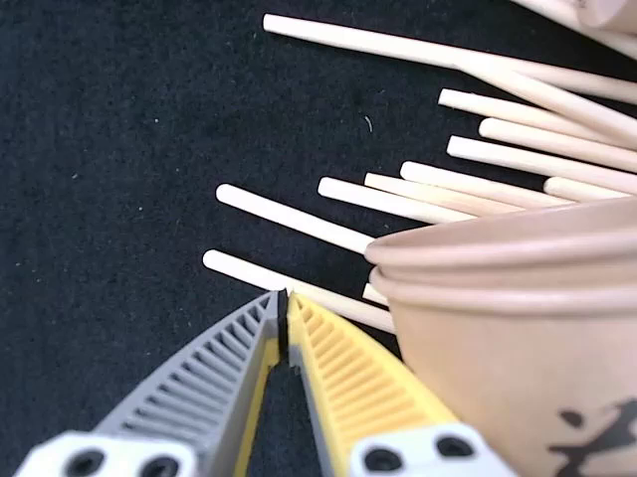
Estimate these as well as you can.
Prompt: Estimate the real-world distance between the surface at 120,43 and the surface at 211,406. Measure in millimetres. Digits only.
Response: 122

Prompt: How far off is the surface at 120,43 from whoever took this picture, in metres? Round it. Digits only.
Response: 0.15

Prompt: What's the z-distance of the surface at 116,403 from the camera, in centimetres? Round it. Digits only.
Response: 14

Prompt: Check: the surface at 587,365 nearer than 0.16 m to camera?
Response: yes

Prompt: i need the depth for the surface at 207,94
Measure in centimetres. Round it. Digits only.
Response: 14

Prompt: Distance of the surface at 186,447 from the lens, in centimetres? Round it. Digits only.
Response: 7

